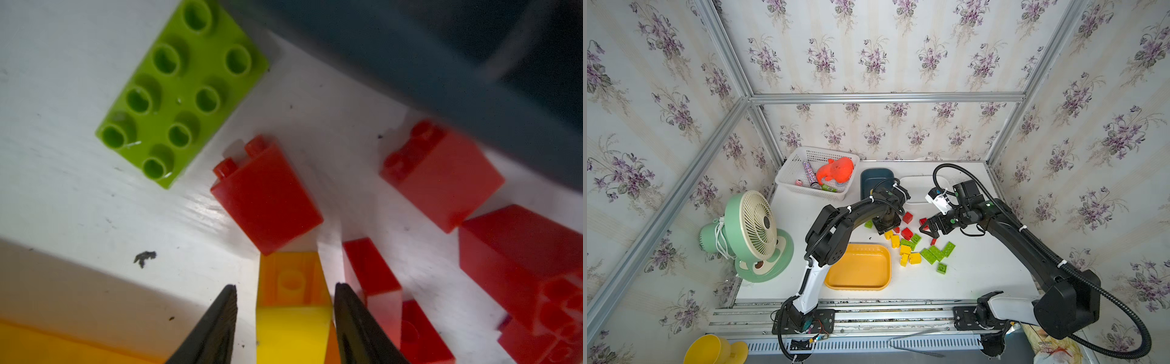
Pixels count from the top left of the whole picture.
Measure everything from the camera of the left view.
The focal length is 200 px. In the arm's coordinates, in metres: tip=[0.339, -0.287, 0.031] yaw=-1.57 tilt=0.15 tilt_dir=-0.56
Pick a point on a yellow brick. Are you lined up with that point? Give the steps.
Yellow brick: at (293, 327)
Going straight down, the gripper lands at: (288, 294)
Offset right in the image ≈ 0.001 m
Offset up in the image ≈ -0.001 m
Image right, in the arm's axes = (cos(yaw), sin(yaw)) = (cos(-1.57), sin(-1.57)) = (0.001, -1.000)
Image up, in the arm's axes = (-sin(yaw), cos(yaw)) = (1.000, 0.001)
Move = offset right · image right + offset up · image up = 0.001 · (0.001, -1.000) + (-0.001) · (1.000, 0.001) = (-0.001, -0.001) m
Target = tip + move = (0.339, -0.287) + (-0.001, -0.001) = (0.338, -0.288) m
Length of the move = √((-0.001)² + (-0.001)²) = 0.001 m
Lined up (within 0.02 m)? 0.001 < 0.02, so yes
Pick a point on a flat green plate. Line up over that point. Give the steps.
Flat green plate: at (179, 94)
Going straight down, the gripper lands at: (288, 294)
Offset right in the image ≈ -0.038 m
Offset up in the image ≈ 0.082 m
Image right, in the arm's axes = (cos(yaw), sin(yaw)) = (cos(-1.57), sin(-1.57)) = (0.001, -1.000)
Image up, in the arm's axes = (-sin(yaw), cos(yaw)) = (1.000, 0.001)
Move = offset right · image right + offset up · image up = -0.038 · (0.001, -1.000) + 0.082 · (1.000, 0.001) = (0.082, 0.038) m
Target = tip + move = (0.339, -0.287) + (0.082, 0.038) = (0.421, -0.249) m
Length of the move = √(0.082² + 0.038²) = 0.090 m
Lined up already (within 0.02 m)? 0.090 ≥ 0.02, so no
